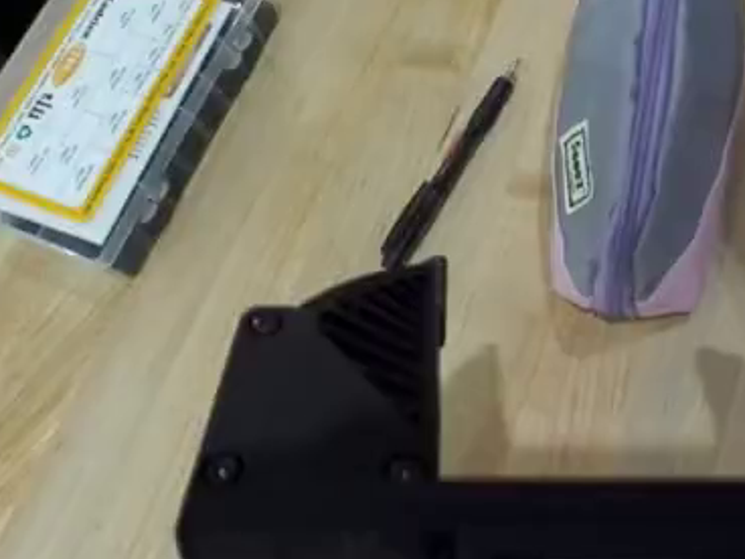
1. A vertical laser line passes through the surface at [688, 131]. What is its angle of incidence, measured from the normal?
71°
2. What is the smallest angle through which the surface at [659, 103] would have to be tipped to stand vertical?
83°
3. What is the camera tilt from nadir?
24°
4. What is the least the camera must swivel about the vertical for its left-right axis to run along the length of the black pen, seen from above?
57°
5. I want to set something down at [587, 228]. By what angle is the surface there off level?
64°
